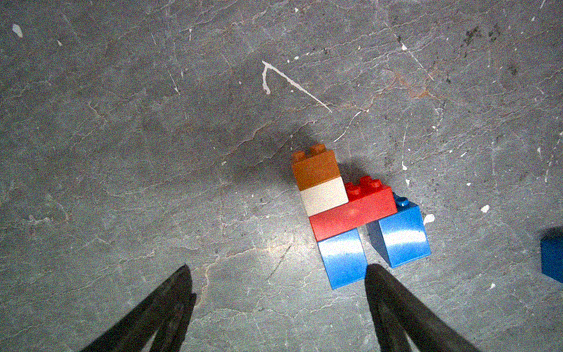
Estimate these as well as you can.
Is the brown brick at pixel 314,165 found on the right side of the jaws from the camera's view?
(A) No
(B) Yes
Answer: (B)
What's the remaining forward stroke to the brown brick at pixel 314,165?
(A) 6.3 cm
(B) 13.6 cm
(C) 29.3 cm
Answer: (A)
